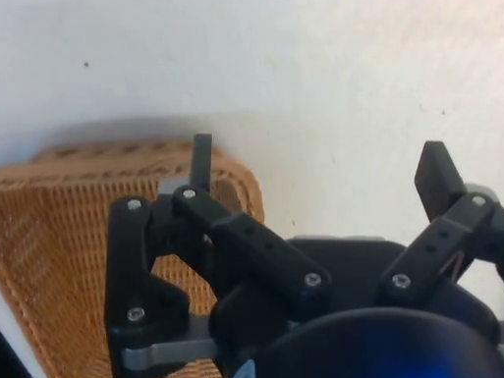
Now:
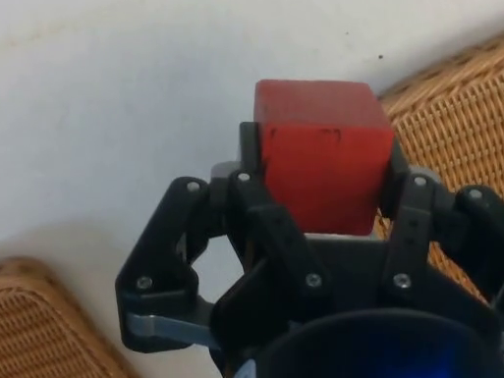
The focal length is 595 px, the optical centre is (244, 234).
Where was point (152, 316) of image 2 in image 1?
moved
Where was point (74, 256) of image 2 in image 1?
[257, 157]
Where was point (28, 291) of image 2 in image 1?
[238, 180]
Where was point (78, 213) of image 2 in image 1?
[290, 110]
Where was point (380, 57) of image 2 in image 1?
out of view
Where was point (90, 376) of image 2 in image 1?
[201, 289]
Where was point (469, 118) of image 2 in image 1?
out of view
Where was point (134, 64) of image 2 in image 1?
out of view
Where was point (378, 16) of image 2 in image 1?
out of view
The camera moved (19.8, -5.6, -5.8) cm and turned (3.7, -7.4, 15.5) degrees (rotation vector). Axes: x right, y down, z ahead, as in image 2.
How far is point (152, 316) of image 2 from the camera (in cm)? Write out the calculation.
In image 1: it moved, so can't triangulate
Depth ≈ 15.1 cm
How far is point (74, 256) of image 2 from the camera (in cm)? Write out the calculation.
In image 1: (257, 157)
Lens distortion: small
With the camera's turn undone = (257, 157) rotated by (-3.7, 7.4, -15.5) degrees = (317, 184)
Shift in x = 317 - 74 = 243 px
Pixels from centre = 317 - 244 = 73 px
Depth = (focal length * move right - pixels from centre * move ahead) / shift = (595 * 19.8 - 73 * (-5.8)) / 243 = (11781 - (-423.4)) / 243 = 12204.4 / 243 = 50.2 cm
